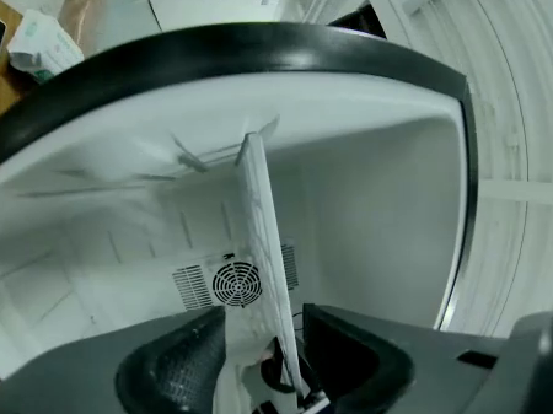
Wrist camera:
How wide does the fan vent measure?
3.0 inches

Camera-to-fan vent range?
11.1 inches

